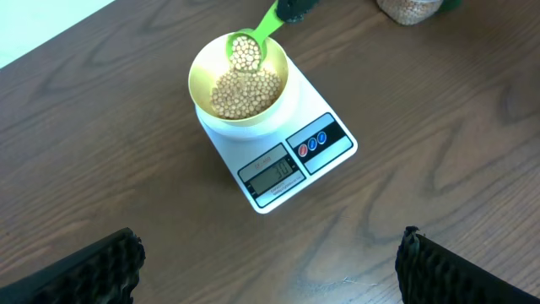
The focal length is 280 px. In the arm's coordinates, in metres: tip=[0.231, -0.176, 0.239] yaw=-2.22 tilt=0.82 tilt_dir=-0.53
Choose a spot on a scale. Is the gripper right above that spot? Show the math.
Scale: at (290, 165)
Going straight down, the gripper lands at: (295, 253)
Error right in the picture ~ -0.003 m
Error up in the picture ~ 0.103 m
Picture right, in the arm's axes = (cos(yaw), sin(yaw)) = (cos(-2.22), sin(-2.22)) = (-0.605, -0.797)
Picture up, in the arm's axes = (-sin(yaw), cos(yaw)) = (0.797, -0.605)
Move = error right * picture right + error up * picture up = -0.003 * (-0.605, -0.797) + 0.103 * (0.797, -0.605) = (0.084, -0.060) m
Goal = tip + move = (0.231, -0.176) + (0.084, -0.060) = (0.315, -0.236) m
Distance to move = sqrt(0.084**2 + (-0.060)**2) = 0.103 m
Lined up (within 0.02 m)? 0.103 >= 0.02, so no
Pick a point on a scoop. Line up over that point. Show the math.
Scoop: at (247, 51)
Going straight down, the gripper lands at: (295, 253)
Error right in the picture ~ -0.046 m
Error up in the picture ~ 0.213 m
Picture right, in the arm's axes = (cos(yaw), sin(yaw)) = (cos(-2.22), sin(-2.22)) = (-0.605, -0.797)
Picture up, in the arm's axes = (-sin(yaw), cos(yaw)) = (0.797, -0.605)
Move = error right * picture right + error up * picture up = -0.046 * (-0.605, -0.797) + 0.213 * (0.797, -0.605) = (0.198, -0.092) m
Goal = tip + move = (0.231, -0.176) + (0.198, -0.092) = (0.429, -0.268) m
Distance to move = sqrt(0.198**2 + (-0.092)**2) = 0.218 m
Lined up to begin with (within 0.02 m)? 0.218 >= 0.02, so no
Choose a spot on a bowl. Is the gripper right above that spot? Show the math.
Bowl: at (201, 68)
Going straight down, the gripper lands at: (295, 253)
Error right in the picture ~ -0.109 m
Error up in the picture ~ 0.212 m
Picture right, in the arm's axes = (cos(yaw), sin(yaw)) = (cos(-2.22), sin(-2.22)) = (-0.605, -0.797)
Picture up, in the arm's axes = (-sin(yaw), cos(yaw)) = (0.797, -0.605)
Move = error right * picture right + error up * picture up = -0.109 * (-0.605, -0.797) + 0.212 * (0.797, -0.605) = (0.235, -0.041) m
Goal = tip + move = (0.231, -0.176) + (0.235, -0.041) = (0.466, -0.217) m
Distance to move = sqrt(0.235**2 + (-0.041)**2) = 0.239 m
Lined up (within 0.02 m)? 0.239 >= 0.02, so no
